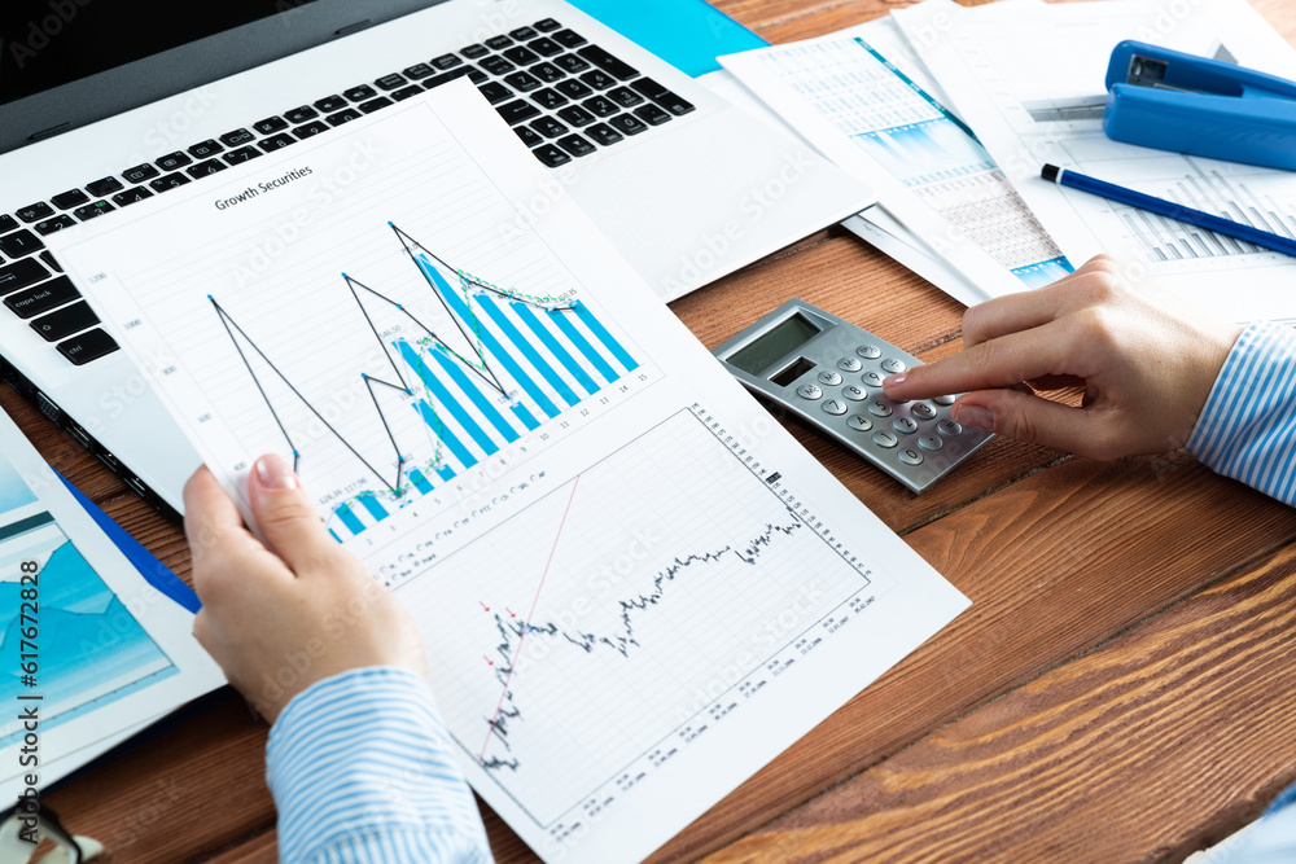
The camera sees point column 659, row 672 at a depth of 0.50m.
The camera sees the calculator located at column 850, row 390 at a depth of 0.61m.
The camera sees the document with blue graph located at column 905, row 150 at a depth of 0.76m.
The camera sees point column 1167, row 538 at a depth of 0.57m.
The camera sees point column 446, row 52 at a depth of 0.76m.
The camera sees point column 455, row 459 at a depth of 0.53m.
